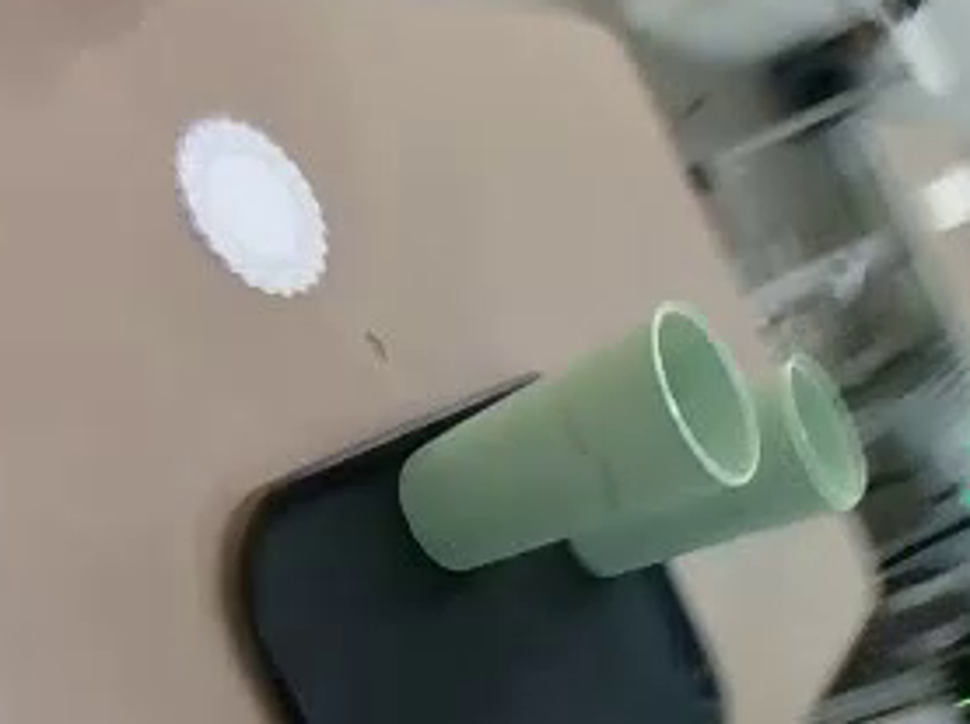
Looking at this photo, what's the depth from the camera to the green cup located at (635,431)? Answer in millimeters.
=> ~538 mm
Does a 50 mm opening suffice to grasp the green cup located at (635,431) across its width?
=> No
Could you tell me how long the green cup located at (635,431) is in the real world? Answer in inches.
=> ~6.6 in
